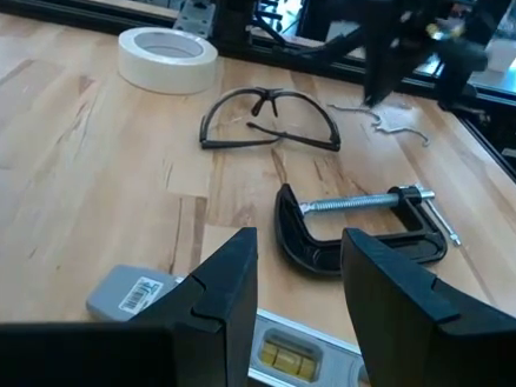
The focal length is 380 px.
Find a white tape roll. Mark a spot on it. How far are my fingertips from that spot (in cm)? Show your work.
Where the fingertips would meet: pixel (309, 246), depth ~ 11.0 cm
White tape roll: pixel (167, 58), depth ~ 42.5 cm
Forward = object depth - fingertip depth = 42.5 - 11.0 = 31.5 cm
Right of the fingertips ~ -12.9 cm
Down from the fingertips ~ -15.5 cm
Total distance = sqrt(forward**2 + right**2 + down**2) = sqrt(31.5**2 + (-12.9)**2 + (-15.5)**2) = 37.4 cm
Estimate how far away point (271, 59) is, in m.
0.58
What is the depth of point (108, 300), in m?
0.21
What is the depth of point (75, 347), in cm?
3.5
